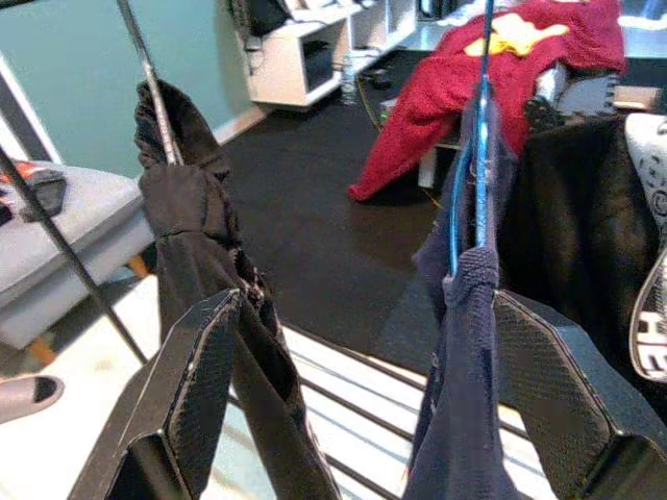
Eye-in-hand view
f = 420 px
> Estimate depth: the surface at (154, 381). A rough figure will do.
3 inches
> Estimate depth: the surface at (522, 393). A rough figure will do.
4 inches
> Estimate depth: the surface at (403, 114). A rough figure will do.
48 inches
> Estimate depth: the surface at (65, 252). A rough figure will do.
28 inches
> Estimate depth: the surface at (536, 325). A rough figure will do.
4 inches
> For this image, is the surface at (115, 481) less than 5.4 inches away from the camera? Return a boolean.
true
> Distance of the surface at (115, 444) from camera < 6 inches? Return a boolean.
true
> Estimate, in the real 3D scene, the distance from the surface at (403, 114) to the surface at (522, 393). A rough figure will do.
48 inches
